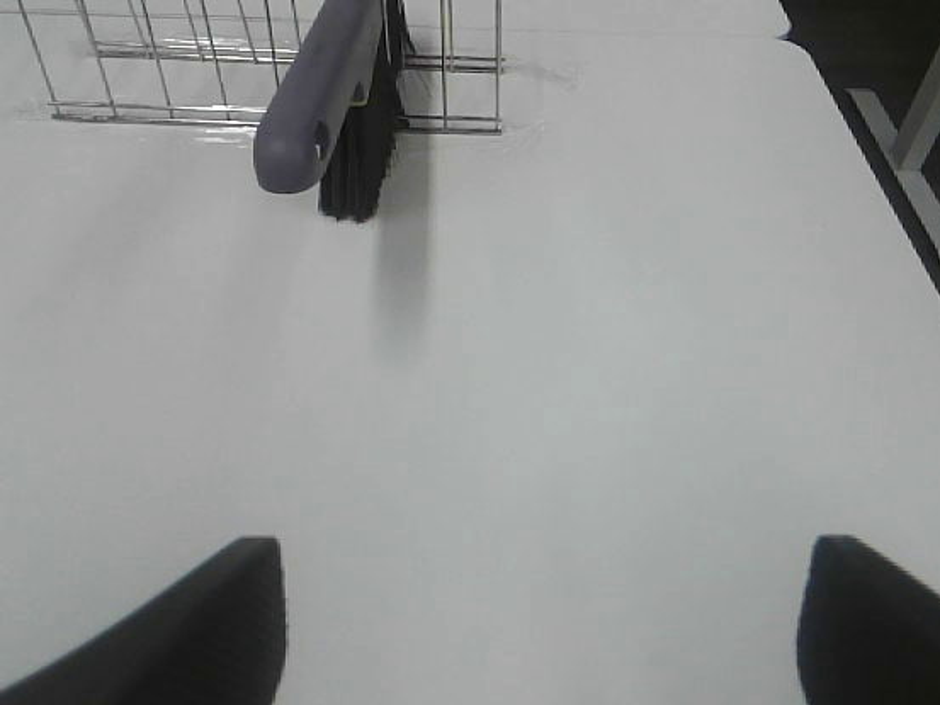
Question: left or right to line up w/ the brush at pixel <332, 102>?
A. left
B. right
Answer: A. left

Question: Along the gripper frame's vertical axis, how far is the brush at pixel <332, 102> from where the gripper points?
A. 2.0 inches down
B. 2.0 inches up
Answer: B. 2.0 inches up

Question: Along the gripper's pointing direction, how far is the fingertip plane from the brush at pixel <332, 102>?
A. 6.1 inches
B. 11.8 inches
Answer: B. 11.8 inches

